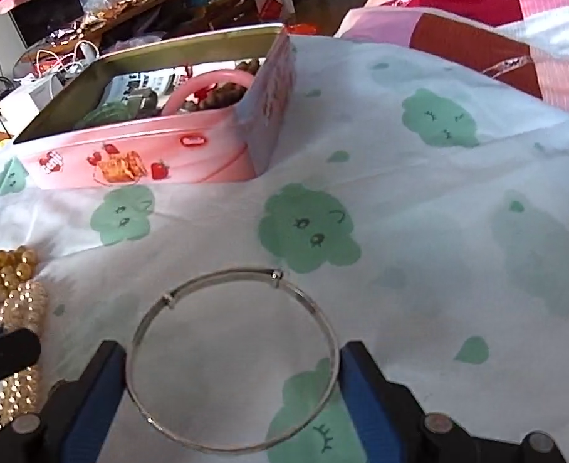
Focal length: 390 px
Prompt: From where the camera sits, does the cloth at column 427, row 209 lie nearer than the tin at column 138, row 159?
a. Yes b. No
Response: a

Prompt: So how far away from us is the surface at column 261, row 357 in this picture?
a. 24.8 centimetres b. 14.0 centimetres
Response: b

Prompt: I'd like to know which is nearer the camera: the surface at column 328, row 14 or the surface at column 457, row 199.
a. the surface at column 328, row 14 b. the surface at column 457, row 199
Response: b

Prompt: What's the z-distance of the surface at column 187, row 156 from the camera?
a. 21.4 centimetres b. 8.4 centimetres c. 13.4 centimetres
Response: a

